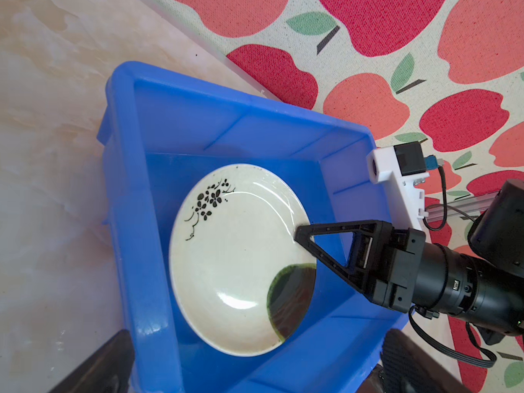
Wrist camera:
If only the right half of the picture were kept, would the part of the blue plastic bin seen at (x=181, y=126) be cropped out?

yes

If a printed copy of the photo were rotated by 180 degrees twice, where would the blue plastic bin seen at (x=181, y=126) be, left or right?

left

